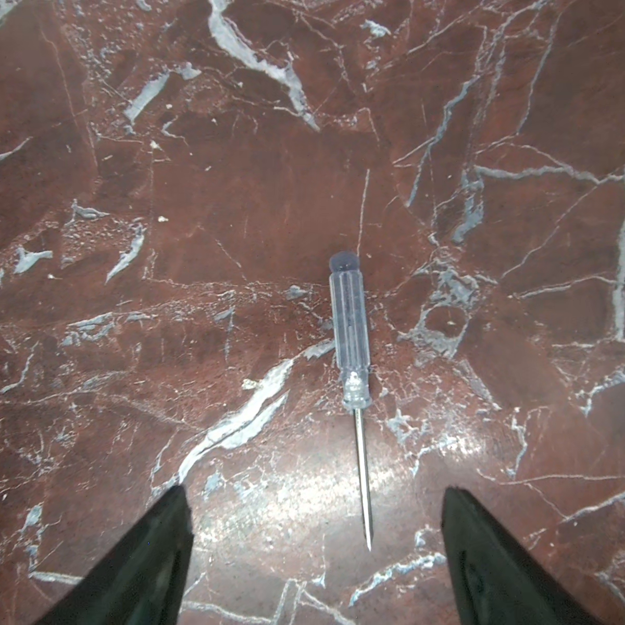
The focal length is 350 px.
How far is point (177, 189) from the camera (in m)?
0.200
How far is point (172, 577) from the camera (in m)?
0.084
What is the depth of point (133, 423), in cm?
20.2
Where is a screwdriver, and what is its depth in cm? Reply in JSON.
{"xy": [345, 263], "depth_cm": 18.1}
